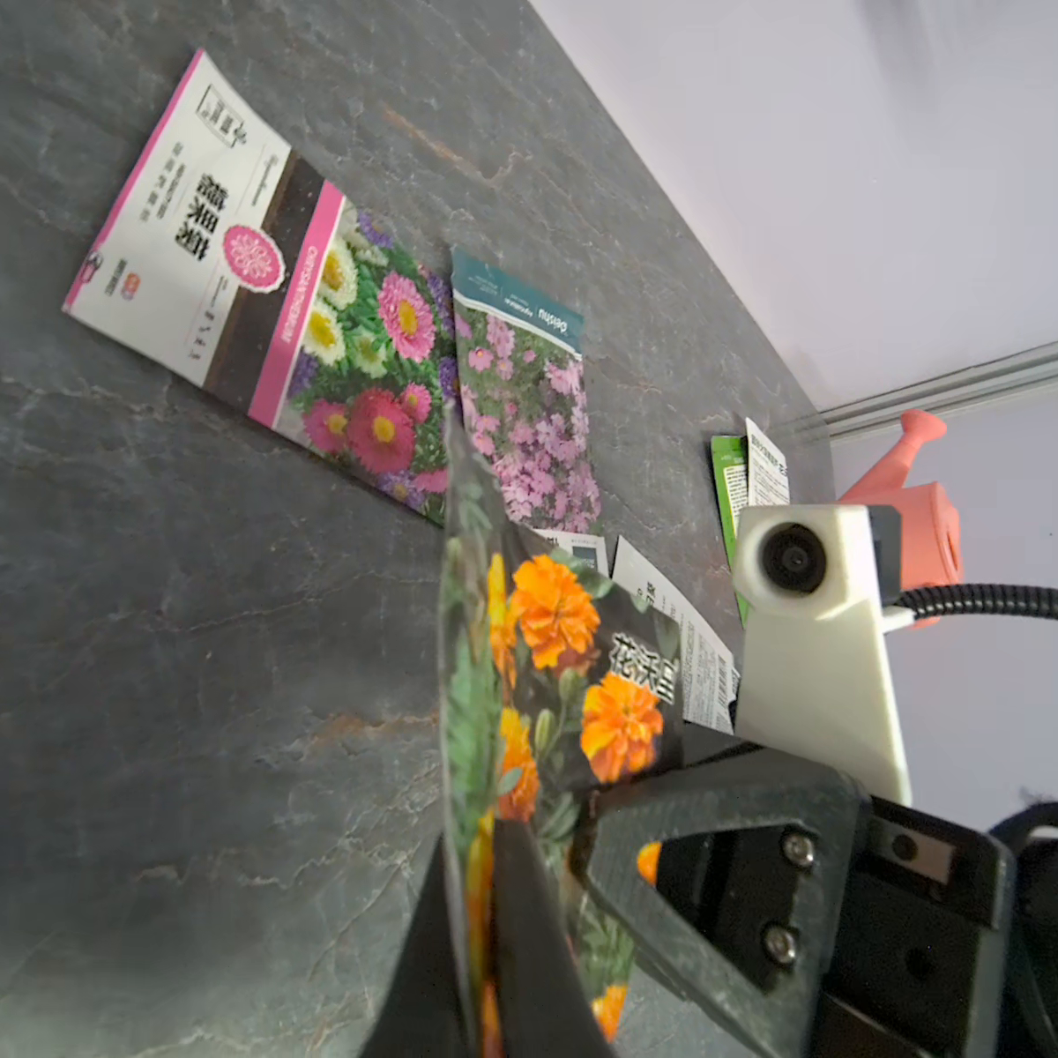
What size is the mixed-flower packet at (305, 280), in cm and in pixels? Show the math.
Real size ≈ 14.5 cm
Endpoints: (128, 179), (456, 367)
Size in the image = √((456 − 128)² + (367 − 179)²) = 378 px
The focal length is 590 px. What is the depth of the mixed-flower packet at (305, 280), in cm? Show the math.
Depth = focal length × real size ÷ size in the image = 590 × 14.5 ÷ 378 = 22.6 cm
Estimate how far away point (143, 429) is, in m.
0.185
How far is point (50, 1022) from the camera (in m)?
0.140
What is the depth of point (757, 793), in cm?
13.5
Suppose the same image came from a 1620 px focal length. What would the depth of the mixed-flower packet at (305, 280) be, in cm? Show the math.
Depth = focal length × real size ÷ size in the image = 1620 × 14.5 ÷ 378 = 62.1 cm
